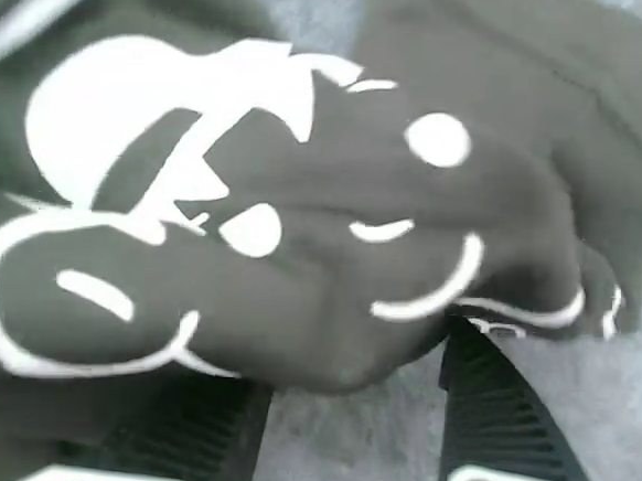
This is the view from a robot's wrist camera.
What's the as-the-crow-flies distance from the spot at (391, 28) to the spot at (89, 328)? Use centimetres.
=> Approx. 9.7 centimeters.
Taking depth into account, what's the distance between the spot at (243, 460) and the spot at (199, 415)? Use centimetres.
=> Approx. 1.2 centimeters.
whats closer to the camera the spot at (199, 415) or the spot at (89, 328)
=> The spot at (89, 328).
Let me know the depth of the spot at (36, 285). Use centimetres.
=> Approx. 6.3 centimeters.
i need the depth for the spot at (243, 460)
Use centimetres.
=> Approx. 9.4 centimeters.
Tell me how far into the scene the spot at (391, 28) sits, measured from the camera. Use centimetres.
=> Approx. 12.2 centimeters.
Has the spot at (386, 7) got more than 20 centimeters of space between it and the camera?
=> No.
